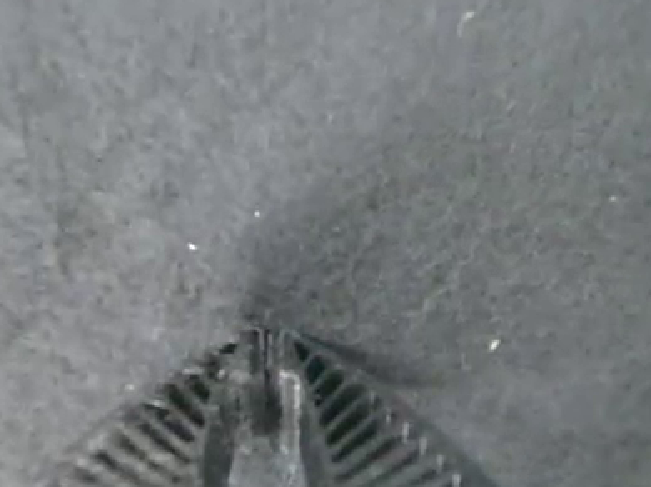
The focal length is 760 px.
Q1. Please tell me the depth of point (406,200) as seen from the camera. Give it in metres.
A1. 0.108 metres.

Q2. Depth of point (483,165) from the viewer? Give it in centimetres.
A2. 10.6 centimetres.

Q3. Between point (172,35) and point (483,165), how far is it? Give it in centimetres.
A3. 4.6 centimetres.

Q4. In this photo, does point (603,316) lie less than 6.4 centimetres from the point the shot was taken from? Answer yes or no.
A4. No.

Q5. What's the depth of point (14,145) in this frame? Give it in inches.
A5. 4.2 inches.

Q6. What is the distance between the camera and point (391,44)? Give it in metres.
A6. 0.101 metres.

